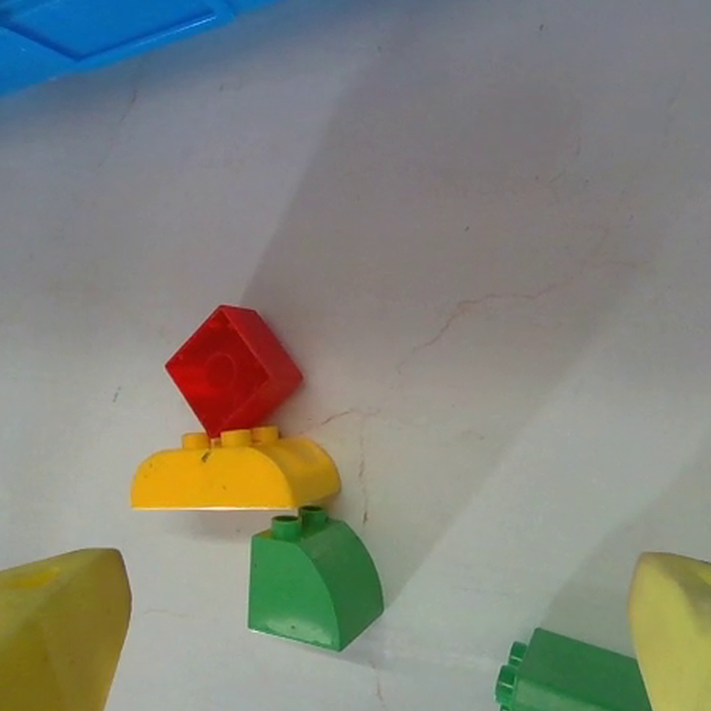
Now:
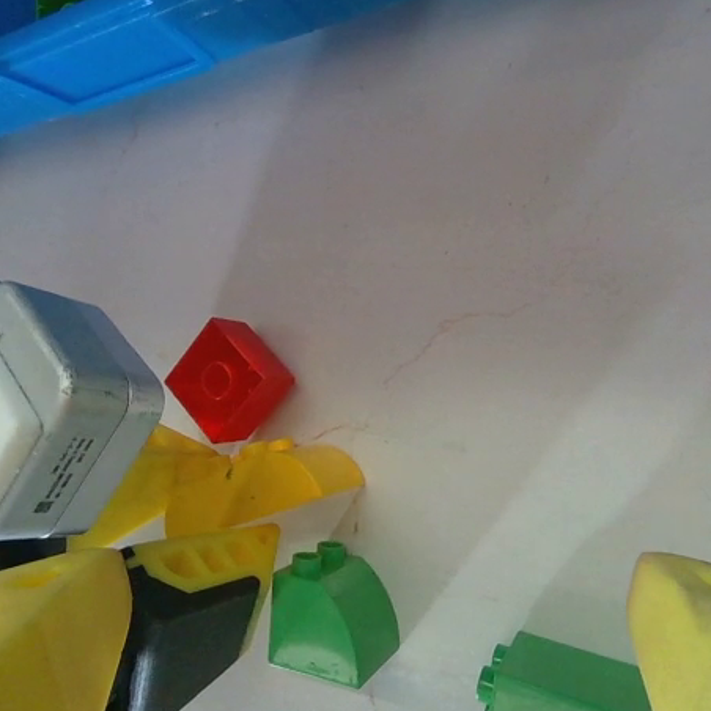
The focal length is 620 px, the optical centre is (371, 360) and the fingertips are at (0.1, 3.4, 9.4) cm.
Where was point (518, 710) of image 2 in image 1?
out of view
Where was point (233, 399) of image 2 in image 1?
[236, 393]
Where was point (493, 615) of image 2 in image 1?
[509, 610]
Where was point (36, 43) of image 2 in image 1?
out of view
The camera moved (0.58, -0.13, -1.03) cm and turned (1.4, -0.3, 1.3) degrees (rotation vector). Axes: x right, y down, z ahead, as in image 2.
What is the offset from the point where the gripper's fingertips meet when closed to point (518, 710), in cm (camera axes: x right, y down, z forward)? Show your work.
Same point in image 1: out of view, so can't triangulate
Depth ≈ 15.8 cm
Right of the camera = (x - centre x) × depth / focal length = (518 - 371) × 15.8 / 620 = 3.7 cm
Down from the camera = (y - centre y) × depth / focal length = (710 - 360) × 15.8 / 620 = 8.9 cm
Offset = (right, down, depth) - fingertips = (3.7, 8.9, 15.8) - (0.1, 3.4, 9.4) = (3.6, 5.5, 6.4) cm
Between the fingers? no
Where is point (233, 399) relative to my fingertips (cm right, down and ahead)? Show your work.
Same point in image 1: (236, 393)
Lens distortion: too large to triangulate
Depth ≈ 20.9 cm
Right of the camera = (x - centre x) × depth / focal length = (233 - 371) × 20.9 / 620 = -4.7 cm
Down from the camera = (y - centre y) × depth / focal length = (399 - 360) × 20.9 / 620 = 1.3 cm
Offset = (right, down, depth) - fingertips = (-4.7, 1.3, 20.9) - (0.1, 3.4, 9.4) = (-4.8, -2.1, 11.5) cm
Between the fingers? no
